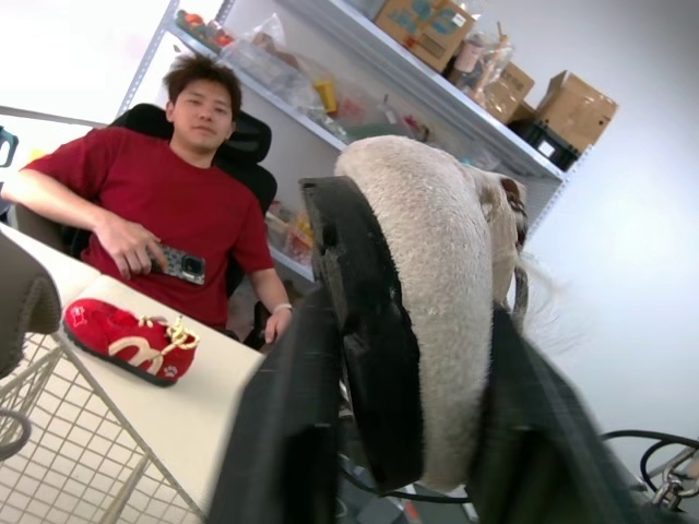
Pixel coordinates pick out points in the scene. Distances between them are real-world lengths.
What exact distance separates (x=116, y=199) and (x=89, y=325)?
25.52 inches

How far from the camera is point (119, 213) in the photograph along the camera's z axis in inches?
41.25

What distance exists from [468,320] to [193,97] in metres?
1.18

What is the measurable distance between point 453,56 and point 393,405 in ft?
5.37

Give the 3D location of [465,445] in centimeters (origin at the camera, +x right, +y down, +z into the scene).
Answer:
(1.8, 2.8, 6.5)

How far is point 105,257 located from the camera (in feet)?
3.18

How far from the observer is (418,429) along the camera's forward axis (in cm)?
6.7

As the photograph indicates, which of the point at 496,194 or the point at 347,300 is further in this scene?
the point at 496,194

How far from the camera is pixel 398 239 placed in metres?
0.07

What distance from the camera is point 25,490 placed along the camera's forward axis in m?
0.34

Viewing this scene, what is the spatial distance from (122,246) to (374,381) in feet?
3.15

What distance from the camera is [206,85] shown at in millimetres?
1094

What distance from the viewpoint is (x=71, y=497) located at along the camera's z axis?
0.35 m

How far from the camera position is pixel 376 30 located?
137.5 centimetres

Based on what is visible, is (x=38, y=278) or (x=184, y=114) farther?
(x=184, y=114)

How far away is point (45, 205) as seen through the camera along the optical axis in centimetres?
92.5

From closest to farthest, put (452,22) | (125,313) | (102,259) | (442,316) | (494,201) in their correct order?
(442,316), (494,201), (125,313), (102,259), (452,22)

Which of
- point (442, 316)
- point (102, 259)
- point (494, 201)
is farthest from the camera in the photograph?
point (102, 259)

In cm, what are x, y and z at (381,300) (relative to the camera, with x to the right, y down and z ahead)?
(0.5, 0.6, 6.7)

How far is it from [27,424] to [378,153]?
276 mm

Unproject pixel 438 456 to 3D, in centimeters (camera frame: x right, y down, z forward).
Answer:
(1.4, 3.0, 6.6)

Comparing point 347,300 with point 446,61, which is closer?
point 347,300
